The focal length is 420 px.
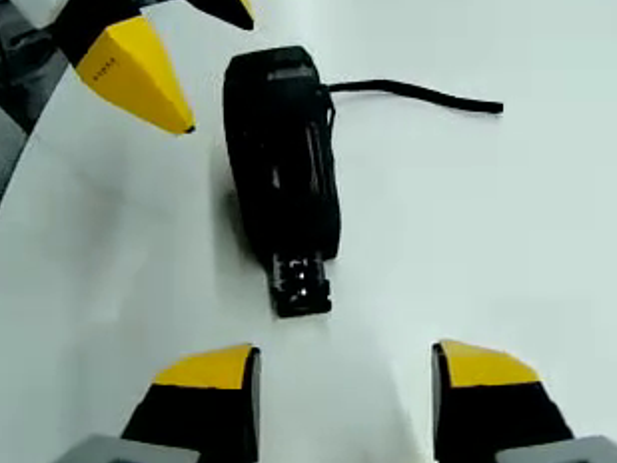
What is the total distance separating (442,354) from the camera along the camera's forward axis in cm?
10.0

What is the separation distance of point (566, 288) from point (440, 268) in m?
0.065

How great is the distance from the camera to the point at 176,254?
22.3 cm

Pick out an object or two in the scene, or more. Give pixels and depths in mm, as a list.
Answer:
- metal hook [300,290]: 190 mm
- tape measure [284,156]: 174 mm

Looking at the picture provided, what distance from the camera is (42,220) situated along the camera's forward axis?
0.818ft

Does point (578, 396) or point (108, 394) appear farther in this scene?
point (108, 394)

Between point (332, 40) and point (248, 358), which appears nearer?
point (248, 358)

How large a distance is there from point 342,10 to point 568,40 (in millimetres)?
240

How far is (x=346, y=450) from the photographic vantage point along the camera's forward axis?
0.500 feet

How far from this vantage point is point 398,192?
233 mm

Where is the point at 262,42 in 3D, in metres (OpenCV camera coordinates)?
(-0.046, -0.175, 0.368)

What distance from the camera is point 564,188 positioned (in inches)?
8.54

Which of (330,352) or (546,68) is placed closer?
(330,352)

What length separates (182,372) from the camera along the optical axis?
0.325ft

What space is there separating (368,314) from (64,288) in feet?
0.549

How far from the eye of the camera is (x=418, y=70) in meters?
0.311

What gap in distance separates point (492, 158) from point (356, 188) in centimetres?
8.8

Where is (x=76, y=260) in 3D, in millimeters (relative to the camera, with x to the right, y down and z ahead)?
(-138, 23, 226)
